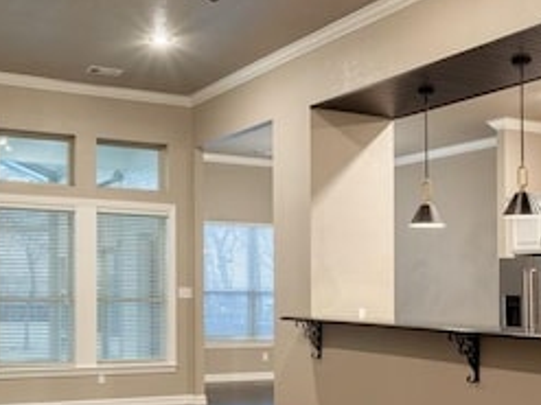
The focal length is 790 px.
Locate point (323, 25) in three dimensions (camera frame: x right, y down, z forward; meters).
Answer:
(0.39, -1.35, 6.20)

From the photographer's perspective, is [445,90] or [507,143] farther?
[507,143]

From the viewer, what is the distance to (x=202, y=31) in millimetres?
6344

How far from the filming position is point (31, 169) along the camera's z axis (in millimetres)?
7904

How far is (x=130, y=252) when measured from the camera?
8308 mm

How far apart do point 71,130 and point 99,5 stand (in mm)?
2493

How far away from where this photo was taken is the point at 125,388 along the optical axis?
806 cm

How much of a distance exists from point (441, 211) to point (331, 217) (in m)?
4.57

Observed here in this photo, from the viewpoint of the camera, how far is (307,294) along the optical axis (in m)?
6.47

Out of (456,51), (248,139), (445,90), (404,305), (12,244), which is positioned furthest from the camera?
(404,305)

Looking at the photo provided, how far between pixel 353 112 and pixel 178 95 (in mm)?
2488

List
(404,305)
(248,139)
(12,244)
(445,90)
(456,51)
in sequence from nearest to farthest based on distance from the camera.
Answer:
(456,51) < (445,90) < (12,244) < (248,139) < (404,305)

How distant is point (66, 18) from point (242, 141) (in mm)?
3803

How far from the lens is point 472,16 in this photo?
4990 mm

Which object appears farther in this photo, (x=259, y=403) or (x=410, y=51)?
(x=259, y=403)

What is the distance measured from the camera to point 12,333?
759cm

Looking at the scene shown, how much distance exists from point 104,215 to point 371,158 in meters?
2.96

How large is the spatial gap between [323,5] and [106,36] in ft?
6.00

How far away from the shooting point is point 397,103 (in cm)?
644

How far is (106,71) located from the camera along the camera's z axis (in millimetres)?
7516

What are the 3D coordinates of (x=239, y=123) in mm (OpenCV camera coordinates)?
(-307, -750, 7679)

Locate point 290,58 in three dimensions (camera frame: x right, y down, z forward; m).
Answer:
(0.16, -1.21, 6.83)
